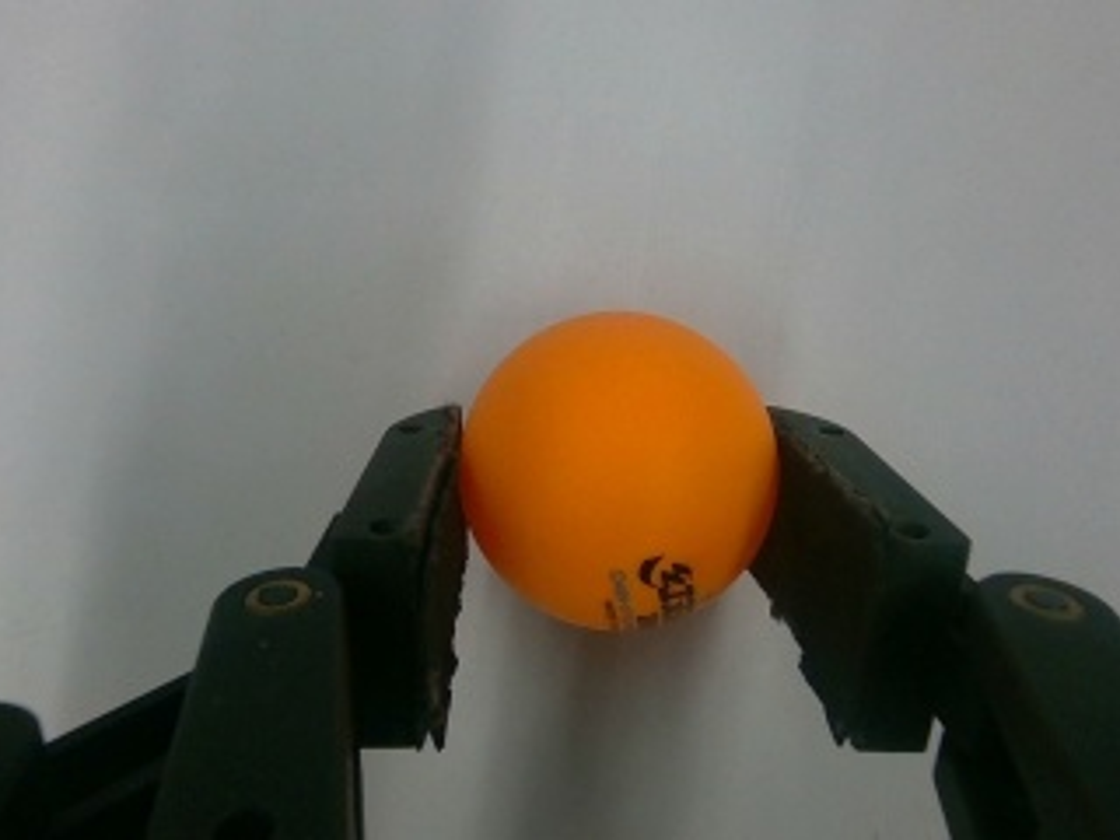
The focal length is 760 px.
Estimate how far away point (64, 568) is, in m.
0.14
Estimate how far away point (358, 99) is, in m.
0.13
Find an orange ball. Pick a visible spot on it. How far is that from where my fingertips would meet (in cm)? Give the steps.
Where the fingertips would meet: at (610, 470), depth ≈ 11.4 cm
Orange ball: at (621, 449), depth ≈ 7.3 cm
Ahead = object depth − fingertip depth = 7.3 − 11.4 = -4.1 cm
Right of the fingertips ≈ -0.2 cm
Down from the fingertips ≈ -0.5 cm
Distance = √(ahead² + right² + down²) = √((-4.1)² + (-0.2)² + (-0.5)²) = 4.1 cm
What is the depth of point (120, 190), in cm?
13.7
